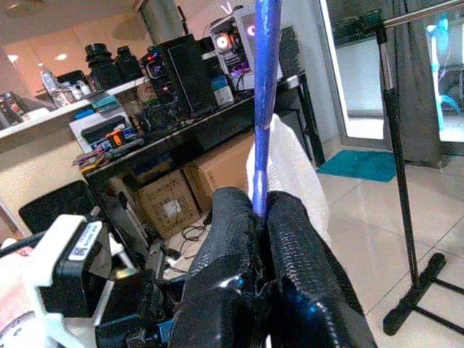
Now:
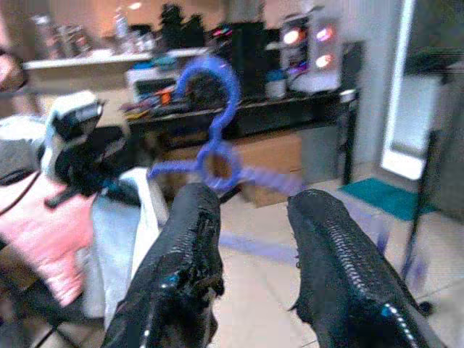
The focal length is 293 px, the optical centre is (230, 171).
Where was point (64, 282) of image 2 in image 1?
out of view
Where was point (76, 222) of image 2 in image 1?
hidden
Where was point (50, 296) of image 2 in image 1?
out of view
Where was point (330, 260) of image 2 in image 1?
on the gripper
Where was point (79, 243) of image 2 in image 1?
hidden
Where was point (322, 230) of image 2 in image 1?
on the gripper
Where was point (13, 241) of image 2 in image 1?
out of view
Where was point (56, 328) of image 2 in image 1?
out of view
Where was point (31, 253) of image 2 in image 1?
out of view
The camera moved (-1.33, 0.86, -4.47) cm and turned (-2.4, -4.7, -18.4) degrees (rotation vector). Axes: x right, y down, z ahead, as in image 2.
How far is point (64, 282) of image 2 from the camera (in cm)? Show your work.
Match in image 1: out of view, so can't triangulate
Depth ≈ 81.1 cm
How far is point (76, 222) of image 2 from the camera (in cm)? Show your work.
Match in image 1: hidden, so can't triangulate
Depth ≈ 83.6 cm
